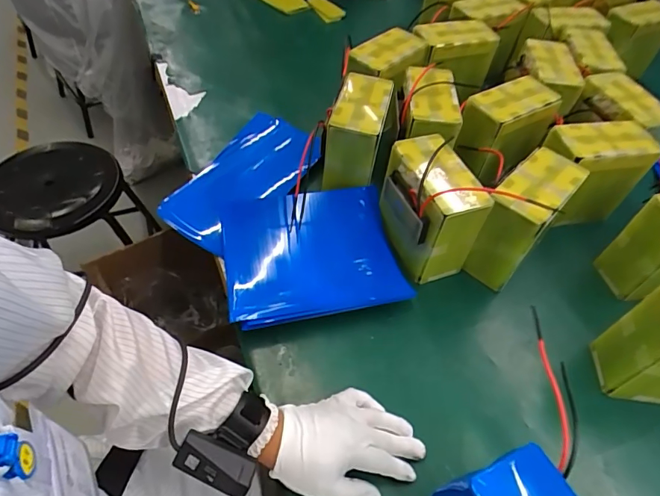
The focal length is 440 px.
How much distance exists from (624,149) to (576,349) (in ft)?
0.934

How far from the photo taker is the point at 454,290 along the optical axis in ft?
2.061

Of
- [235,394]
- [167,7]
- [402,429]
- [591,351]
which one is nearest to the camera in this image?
[235,394]

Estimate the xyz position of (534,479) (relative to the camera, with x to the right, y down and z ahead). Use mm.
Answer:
(159, 179, 342)

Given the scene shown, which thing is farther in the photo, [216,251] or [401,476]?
[216,251]

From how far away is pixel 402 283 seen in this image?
582 mm

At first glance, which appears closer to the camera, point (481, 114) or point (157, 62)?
point (481, 114)

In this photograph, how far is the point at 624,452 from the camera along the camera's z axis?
50.5 centimetres

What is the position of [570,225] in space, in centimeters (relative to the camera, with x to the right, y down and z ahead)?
(38.6, -3.5, 70.9)

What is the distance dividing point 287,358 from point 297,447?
0.129m

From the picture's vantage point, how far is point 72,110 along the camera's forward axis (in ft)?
6.484

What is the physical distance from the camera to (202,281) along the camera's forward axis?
1.155 m

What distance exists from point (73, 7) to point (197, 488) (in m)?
1.481

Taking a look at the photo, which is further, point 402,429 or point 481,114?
point 481,114

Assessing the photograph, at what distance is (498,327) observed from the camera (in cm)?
59.1

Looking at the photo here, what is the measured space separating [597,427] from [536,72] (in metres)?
0.545

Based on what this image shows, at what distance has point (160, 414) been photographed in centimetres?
39.3

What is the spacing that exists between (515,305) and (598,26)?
62.7 cm

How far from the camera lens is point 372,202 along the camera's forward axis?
66.8 centimetres

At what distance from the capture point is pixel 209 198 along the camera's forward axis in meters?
0.668

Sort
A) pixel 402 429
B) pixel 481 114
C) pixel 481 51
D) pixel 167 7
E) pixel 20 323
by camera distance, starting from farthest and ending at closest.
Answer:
pixel 167 7
pixel 481 51
pixel 481 114
pixel 402 429
pixel 20 323

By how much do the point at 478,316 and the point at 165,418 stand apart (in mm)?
411

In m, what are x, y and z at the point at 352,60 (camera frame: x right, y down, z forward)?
(0.036, -0.304, 0.714)
